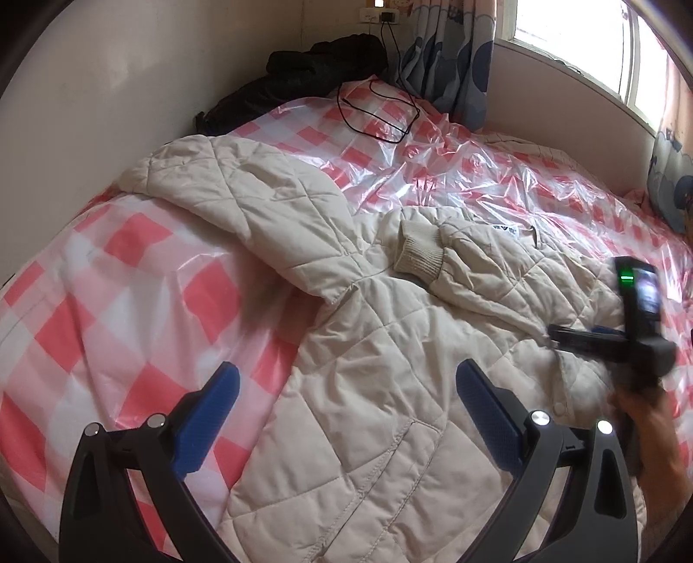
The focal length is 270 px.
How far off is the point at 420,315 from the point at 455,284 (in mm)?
73

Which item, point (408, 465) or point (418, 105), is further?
point (418, 105)

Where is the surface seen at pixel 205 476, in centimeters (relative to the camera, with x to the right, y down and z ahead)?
(-10.2, 13.5, 14.1)

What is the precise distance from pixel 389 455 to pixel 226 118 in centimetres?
61.4

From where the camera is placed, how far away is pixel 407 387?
0.666 feet

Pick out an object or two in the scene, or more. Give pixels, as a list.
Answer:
- black cable [375, 120]
- bed [108, 303]

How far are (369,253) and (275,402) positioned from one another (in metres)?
0.19

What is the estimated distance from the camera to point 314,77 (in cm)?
47.9

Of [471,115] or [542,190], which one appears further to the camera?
[471,115]

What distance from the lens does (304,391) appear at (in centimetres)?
20.7

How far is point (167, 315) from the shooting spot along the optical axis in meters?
0.17

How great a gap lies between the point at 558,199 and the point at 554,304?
41.2 centimetres

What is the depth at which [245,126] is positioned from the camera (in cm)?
41.9

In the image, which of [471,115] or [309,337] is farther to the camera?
[471,115]

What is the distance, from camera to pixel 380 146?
54.0cm

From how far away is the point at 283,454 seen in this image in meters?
0.17

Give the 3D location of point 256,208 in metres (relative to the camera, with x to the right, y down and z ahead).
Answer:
(-0.085, -0.077, 0.239)

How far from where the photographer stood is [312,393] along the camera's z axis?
205 millimetres
